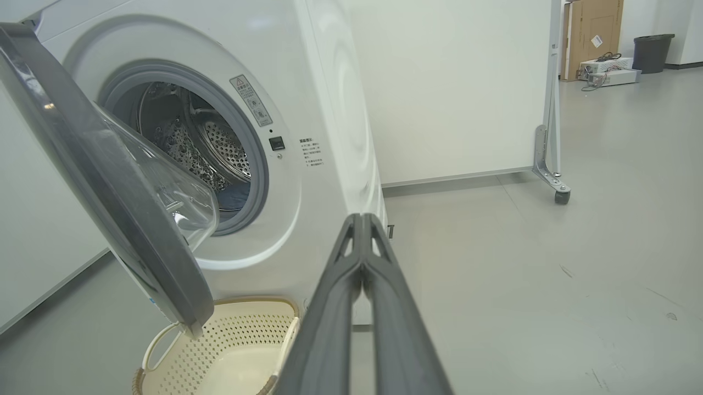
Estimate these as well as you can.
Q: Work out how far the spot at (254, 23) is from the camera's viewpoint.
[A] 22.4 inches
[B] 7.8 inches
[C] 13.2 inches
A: [C] 13.2 inches
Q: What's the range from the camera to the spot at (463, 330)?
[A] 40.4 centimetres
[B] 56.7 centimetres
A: [B] 56.7 centimetres
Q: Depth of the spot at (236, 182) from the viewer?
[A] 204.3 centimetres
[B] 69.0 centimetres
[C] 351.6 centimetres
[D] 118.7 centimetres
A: [B] 69.0 centimetres
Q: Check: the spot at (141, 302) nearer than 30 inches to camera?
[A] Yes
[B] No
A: [B] No
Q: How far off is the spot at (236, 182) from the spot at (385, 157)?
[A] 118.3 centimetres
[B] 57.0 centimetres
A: [B] 57.0 centimetres
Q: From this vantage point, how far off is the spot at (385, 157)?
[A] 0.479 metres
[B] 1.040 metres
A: [B] 1.040 metres
